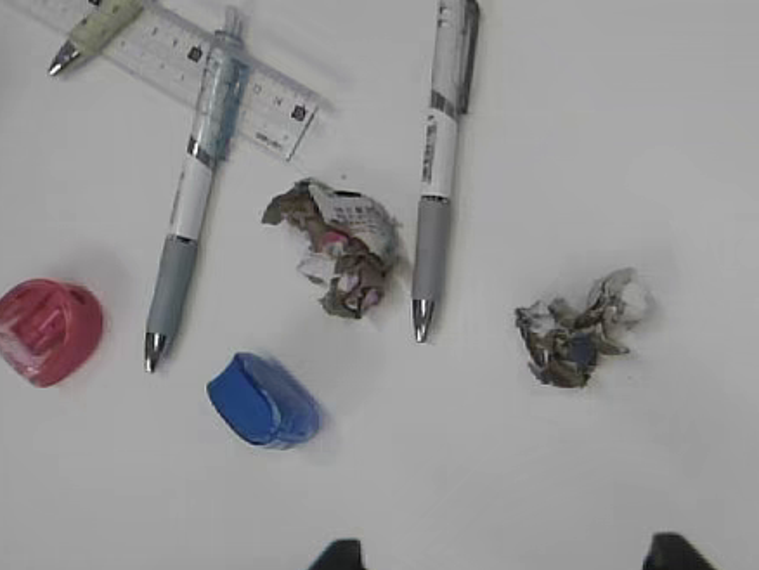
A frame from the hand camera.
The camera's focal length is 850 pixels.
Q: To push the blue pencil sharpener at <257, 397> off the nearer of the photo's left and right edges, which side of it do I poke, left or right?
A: right
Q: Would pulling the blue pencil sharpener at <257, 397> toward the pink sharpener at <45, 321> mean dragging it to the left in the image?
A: yes
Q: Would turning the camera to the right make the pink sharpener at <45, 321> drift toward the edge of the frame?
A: yes
